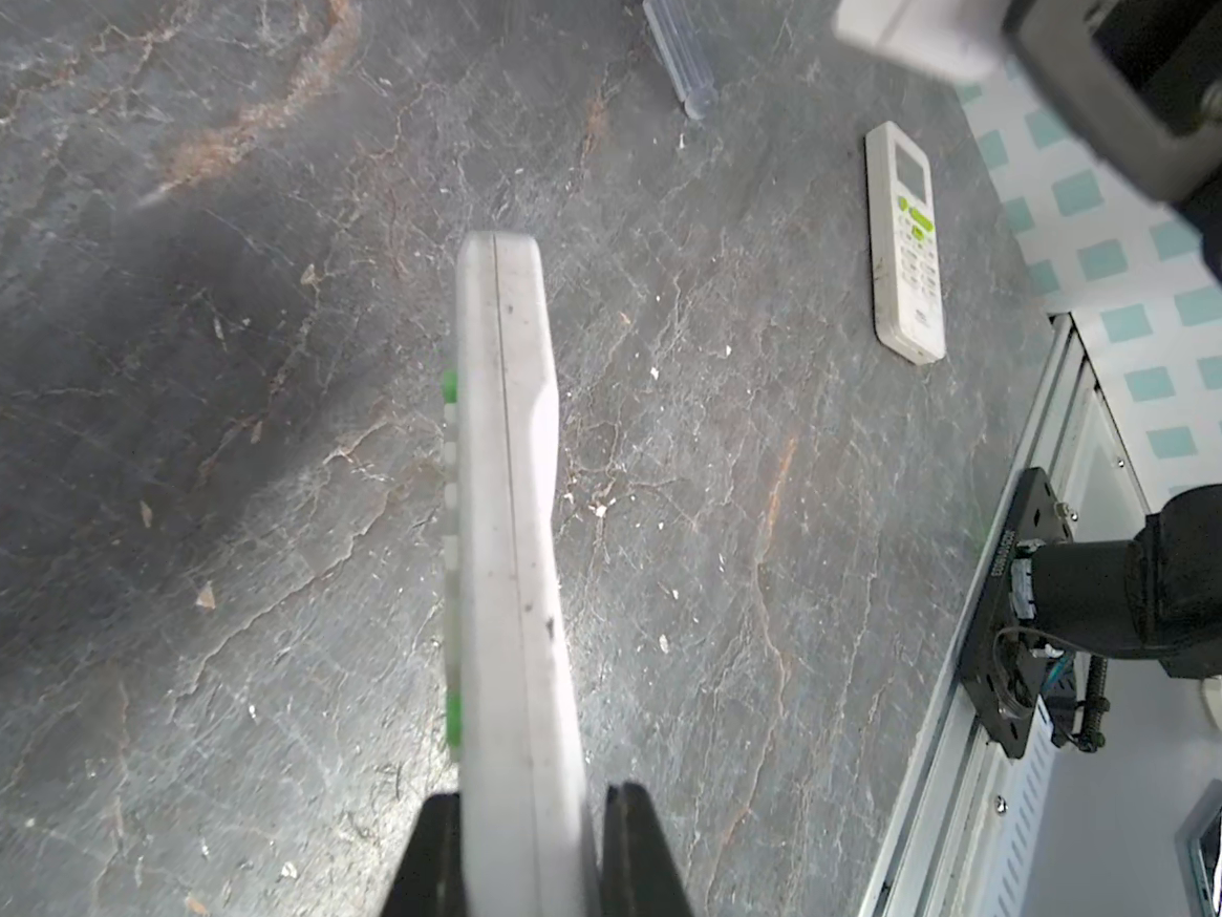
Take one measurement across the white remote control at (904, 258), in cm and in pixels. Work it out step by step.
Actual size ~ 14.3 cm
Edges: (894, 124), (912, 361)
Size in pixels = sqrt((912 - 894)**2 + (361 - 124)**2) = 238 px
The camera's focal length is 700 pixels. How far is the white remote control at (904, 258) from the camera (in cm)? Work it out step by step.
Depth = focal length * actual size / size in pixels = 700 * 14.3 / 238 = 42.1 cm
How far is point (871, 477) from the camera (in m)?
0.38
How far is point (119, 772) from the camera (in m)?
0.16
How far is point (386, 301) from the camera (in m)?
0.22
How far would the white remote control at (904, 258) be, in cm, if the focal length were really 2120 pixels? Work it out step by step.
Depth = focal length * actual size / size in pixels = 2120 * 14.3 / 238 = 127.4 cm
